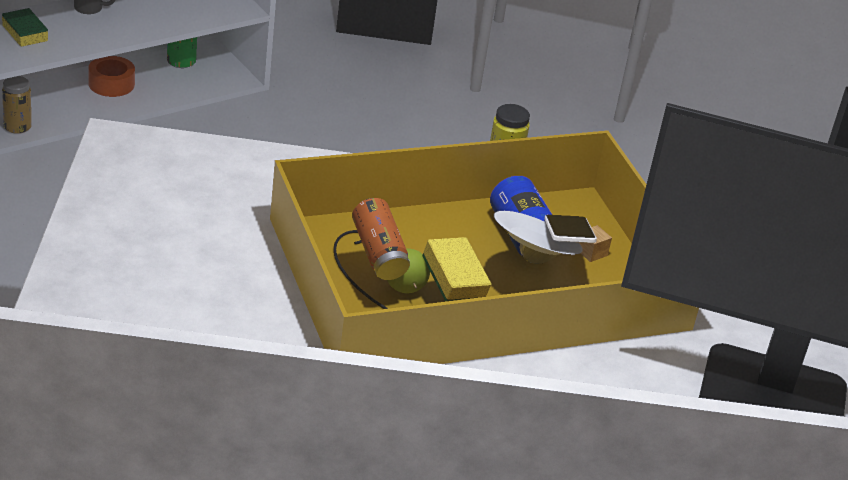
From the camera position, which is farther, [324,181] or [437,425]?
[324,181]

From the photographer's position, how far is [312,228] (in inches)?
109.94

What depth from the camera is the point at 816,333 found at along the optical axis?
2.51 meters

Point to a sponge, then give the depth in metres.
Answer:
[456, 269], 2.605 metres

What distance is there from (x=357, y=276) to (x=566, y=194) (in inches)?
18.17

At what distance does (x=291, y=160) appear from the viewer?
273.7 cm

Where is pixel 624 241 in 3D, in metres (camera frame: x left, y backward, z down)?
(-0.343, -2.871, 0.003)

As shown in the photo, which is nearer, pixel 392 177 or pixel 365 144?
pixel 392 177

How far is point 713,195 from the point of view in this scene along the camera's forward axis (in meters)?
2.42

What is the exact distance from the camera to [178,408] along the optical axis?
76.50 inches

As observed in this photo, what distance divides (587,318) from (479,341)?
0.18 meters

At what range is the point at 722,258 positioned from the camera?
2.48 meters

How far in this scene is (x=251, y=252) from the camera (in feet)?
8.95

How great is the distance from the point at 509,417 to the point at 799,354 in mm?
788

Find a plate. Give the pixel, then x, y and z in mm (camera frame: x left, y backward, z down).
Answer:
(534, 233), at (-179, -2714, -11)

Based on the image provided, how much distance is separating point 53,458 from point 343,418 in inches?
14.17

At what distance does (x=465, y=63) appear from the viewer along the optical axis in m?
4.46

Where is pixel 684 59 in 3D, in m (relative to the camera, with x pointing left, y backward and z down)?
(-0.717, -4.615, -0.497)
